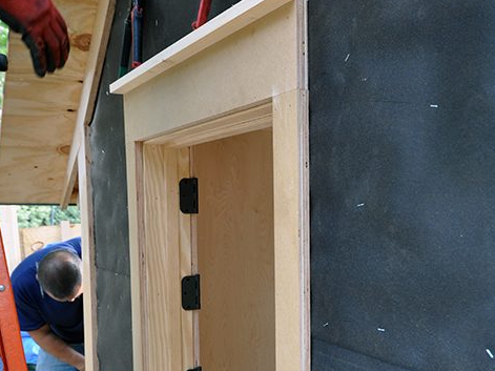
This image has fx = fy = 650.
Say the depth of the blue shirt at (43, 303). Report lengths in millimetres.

around 3476 mm

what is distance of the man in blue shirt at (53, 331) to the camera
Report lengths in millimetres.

around 3637 mm

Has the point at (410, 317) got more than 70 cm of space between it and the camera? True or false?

true

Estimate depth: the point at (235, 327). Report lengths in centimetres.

around 332.3 cm

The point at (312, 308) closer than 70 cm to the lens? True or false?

false

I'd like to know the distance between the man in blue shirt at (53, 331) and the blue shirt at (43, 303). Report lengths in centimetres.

around 23.3 cm

